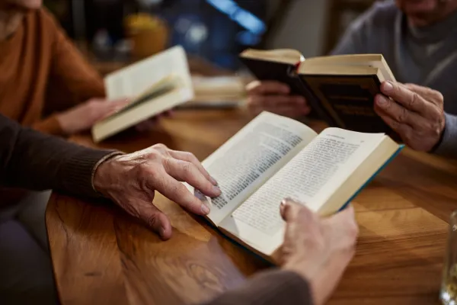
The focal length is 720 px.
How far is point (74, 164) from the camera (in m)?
0.997
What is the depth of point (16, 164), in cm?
107.5
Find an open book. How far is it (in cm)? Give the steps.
Position in the image: (286, 174)
Endpoints: (207, 202), (391, 139)
Size in the image = √((391 - 207)² + (202 - 139)²) = 194 px
Real size ≈ 24.0 cm
Distance = focal length · real size / size in the image = 720 · 24.0 / 194 = 89.1 cm
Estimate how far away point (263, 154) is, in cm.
98.0
